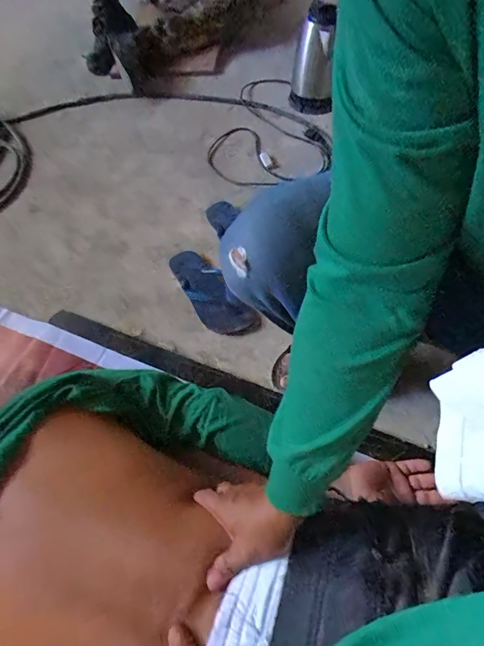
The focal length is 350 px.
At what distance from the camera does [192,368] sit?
27.54 inches

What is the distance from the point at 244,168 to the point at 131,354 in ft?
2.145

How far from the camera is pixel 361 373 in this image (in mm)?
289

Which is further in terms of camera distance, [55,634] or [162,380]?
[162,380]

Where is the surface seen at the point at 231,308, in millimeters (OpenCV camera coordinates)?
(-24, -32, 762)

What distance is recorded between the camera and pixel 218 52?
1217 millimetres

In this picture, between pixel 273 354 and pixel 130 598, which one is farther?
pixel 273 354

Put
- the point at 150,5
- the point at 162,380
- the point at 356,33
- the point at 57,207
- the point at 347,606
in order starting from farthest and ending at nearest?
1. the point at 150,5
2. the point at 57,207
3. the point at 162,380
4. the point at 347,606
5. the point at 356,33

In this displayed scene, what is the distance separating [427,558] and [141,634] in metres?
0.302

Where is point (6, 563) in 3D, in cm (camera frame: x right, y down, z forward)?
(-27.0, 27.6, 40.7)

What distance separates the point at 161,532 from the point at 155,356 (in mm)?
366

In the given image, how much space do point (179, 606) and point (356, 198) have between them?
16.62 inches

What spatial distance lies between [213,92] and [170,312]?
2.817 feet

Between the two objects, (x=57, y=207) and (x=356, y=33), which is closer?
(x=356, y=33)

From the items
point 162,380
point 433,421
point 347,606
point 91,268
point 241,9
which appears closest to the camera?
point 347,606

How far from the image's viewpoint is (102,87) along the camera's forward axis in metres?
1.389

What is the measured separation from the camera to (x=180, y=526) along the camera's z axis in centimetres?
40.5

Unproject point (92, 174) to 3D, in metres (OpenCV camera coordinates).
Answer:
(-0.514, -0.509, 1.215)

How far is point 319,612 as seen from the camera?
34.4 cm

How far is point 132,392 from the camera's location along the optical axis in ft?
1.815

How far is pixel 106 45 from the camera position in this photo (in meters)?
1.164

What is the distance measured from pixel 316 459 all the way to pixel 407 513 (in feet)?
0.559

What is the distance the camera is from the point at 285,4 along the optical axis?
4.878 ft
